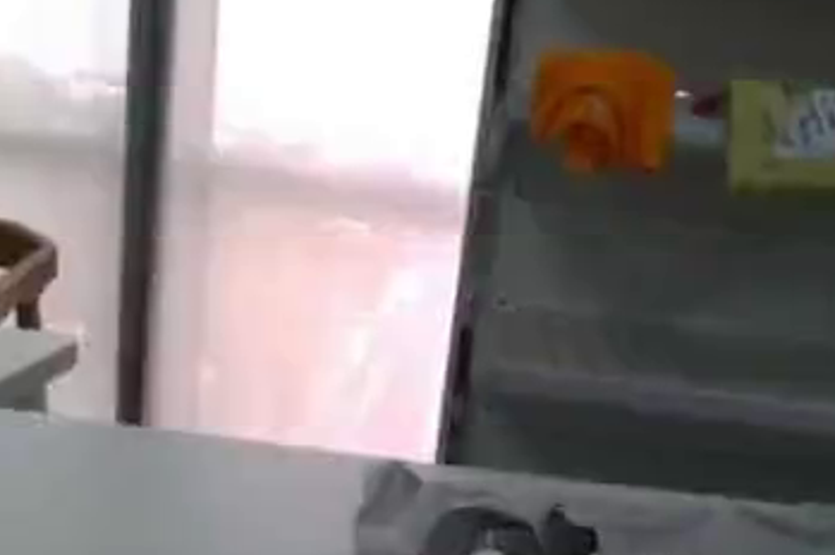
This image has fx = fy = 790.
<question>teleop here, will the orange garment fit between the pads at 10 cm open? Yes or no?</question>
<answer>No</answer>
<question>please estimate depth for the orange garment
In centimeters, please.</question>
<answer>Approx. 98.0 cm</answer>
